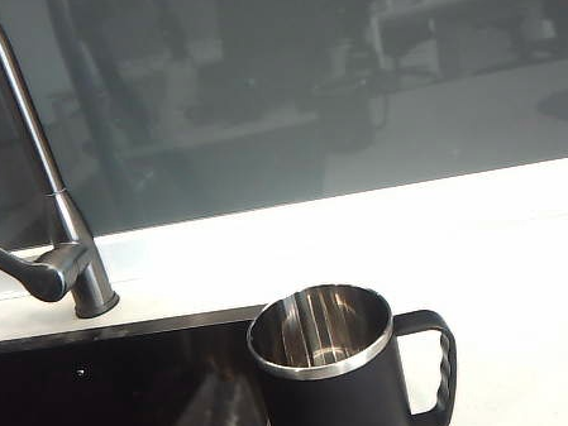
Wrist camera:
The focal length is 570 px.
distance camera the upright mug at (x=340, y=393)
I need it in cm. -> 30.1 cm
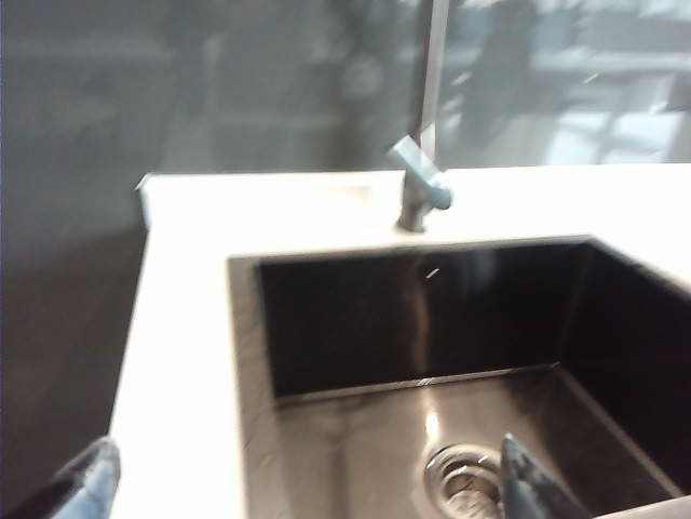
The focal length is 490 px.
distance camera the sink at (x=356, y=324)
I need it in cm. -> 59.7 cm
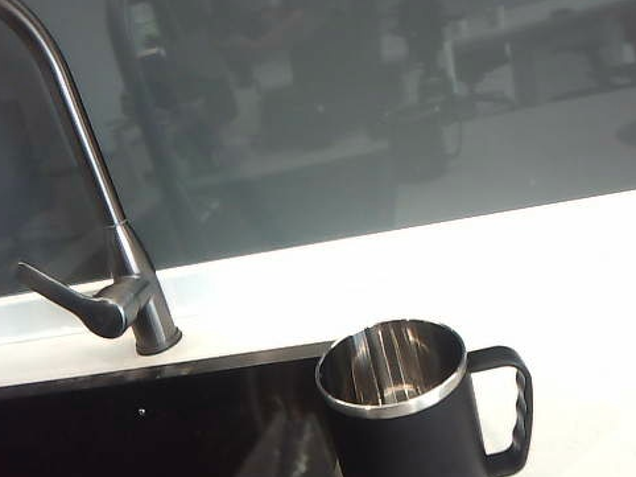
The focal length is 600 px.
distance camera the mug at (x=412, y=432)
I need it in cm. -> 29.9 cm
